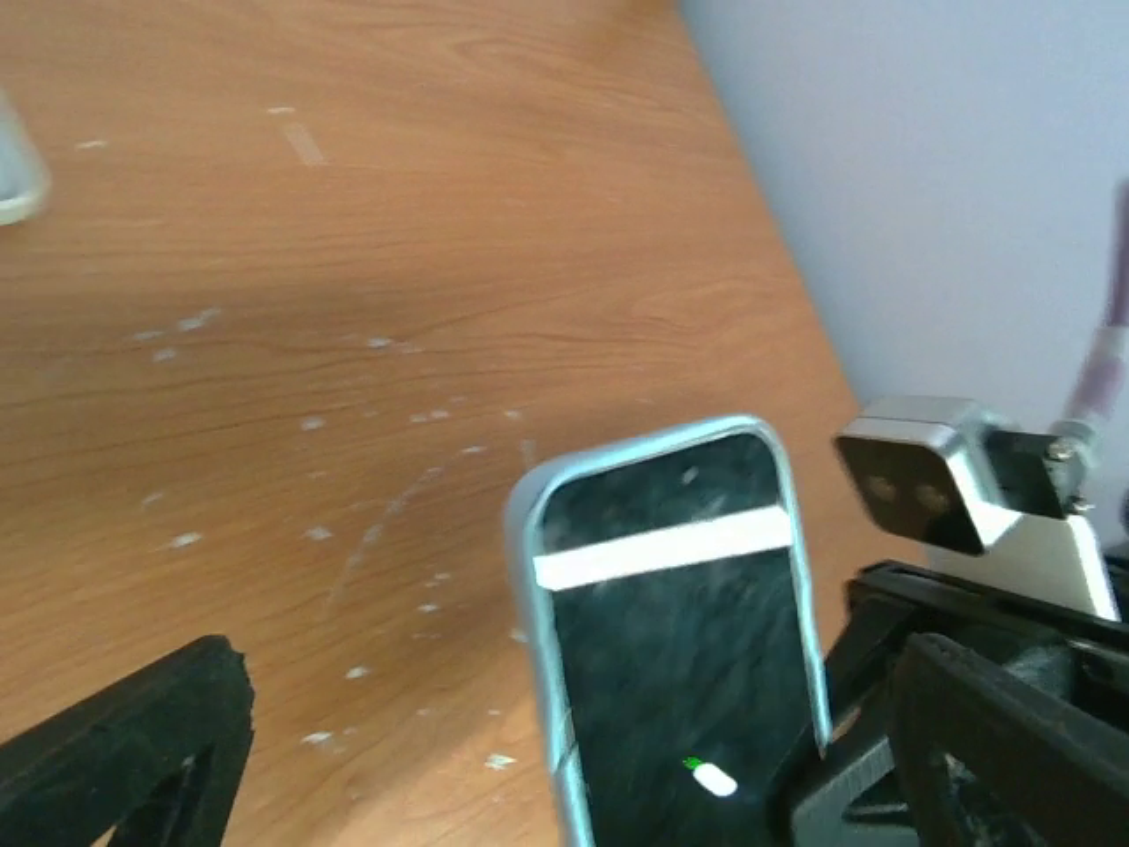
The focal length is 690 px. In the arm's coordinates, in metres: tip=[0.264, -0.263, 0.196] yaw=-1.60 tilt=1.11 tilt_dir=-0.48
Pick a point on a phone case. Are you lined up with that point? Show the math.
Phone case: at (542, 480)
Where the gripper would land if it went straight down: (184, 747)
Offset right in the image ≈ 0.021 m
Offset up in the image ≈ 0.047 m
Image right, in the arm's axes = (cos(yaw), sin(yaw)) = (cos(-1.60), sin(-1.60)) = (-0.029, -1.000)
Image up, in the arm's axes = (-sin(yaw), cos(yaw)) = (1.000, -0.029)
Move = offset right × image right + offset up × image up = 0.021 × (-0.029, -1.000) + 0.047 × (1.000, -0.029) = (0.046, -0.022) m
Goal = tip + move = (0.264, -0.263) + (0.046, -0.022) = (0.310, -0.285) m
Length of the move = √(0.046² + (-0.022)²) = 0.051 m
Lined up (within 0.02 m)? 0.051 ≥ 0.02, so no
